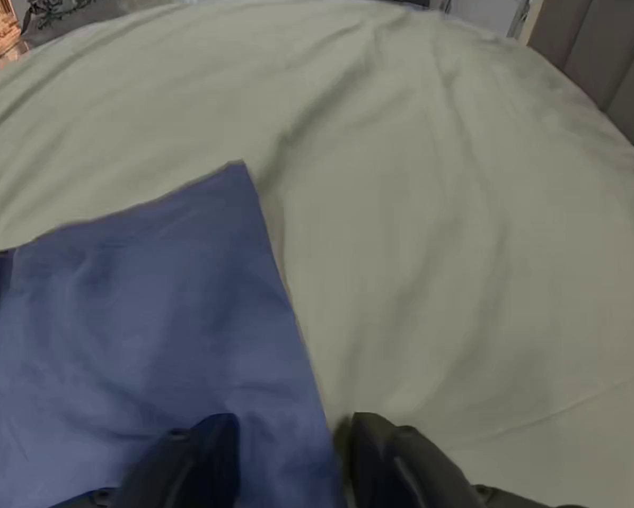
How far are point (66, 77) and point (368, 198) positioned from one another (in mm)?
399

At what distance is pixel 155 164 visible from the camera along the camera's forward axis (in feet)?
0.517

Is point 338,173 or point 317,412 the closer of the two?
point 317,412

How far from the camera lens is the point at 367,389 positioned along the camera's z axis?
10.4 cm

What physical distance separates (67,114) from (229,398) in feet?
0.940

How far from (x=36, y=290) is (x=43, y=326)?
21 millimetres

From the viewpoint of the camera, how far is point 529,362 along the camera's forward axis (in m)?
0.116

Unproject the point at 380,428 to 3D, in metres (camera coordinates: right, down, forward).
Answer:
(0.022, 0.055, 0.085)

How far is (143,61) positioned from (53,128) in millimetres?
125

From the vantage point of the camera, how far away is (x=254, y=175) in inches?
6.17

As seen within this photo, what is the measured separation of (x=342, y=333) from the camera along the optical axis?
115mm

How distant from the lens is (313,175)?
16.1 centimetres

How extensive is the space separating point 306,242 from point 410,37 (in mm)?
391

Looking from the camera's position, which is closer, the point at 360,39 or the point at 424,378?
the point at 424,378

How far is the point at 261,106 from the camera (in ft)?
0.647

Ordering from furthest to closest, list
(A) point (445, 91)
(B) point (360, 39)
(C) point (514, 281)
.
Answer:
1. (B) point (360, 39)
2. (A) point (445, 91)
3. (C) point (514, 281)

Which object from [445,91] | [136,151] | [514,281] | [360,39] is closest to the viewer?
[514,281]

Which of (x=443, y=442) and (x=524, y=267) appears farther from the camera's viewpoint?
(x=524, y=267)

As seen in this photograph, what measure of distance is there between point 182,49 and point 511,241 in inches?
14.08

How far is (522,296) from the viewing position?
0.444 ft

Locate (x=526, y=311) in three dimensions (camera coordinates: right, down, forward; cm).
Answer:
(10.9, 2.6, 13.1)

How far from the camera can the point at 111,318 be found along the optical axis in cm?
10.6

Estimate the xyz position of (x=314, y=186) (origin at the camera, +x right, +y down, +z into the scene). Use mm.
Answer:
(-1, -35, 156)
